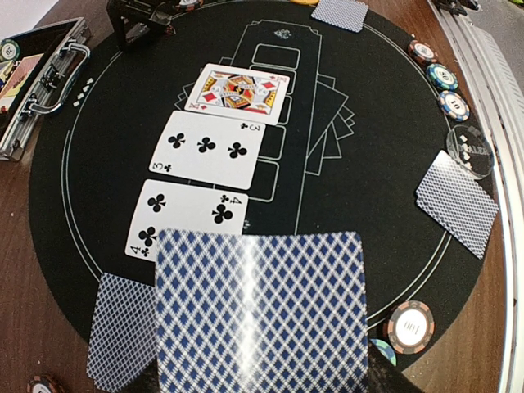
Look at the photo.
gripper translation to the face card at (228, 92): Left: 4 centimetres; up: 8 centimetres; forward: 19 centimetres.
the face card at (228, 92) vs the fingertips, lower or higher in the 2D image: Higher.
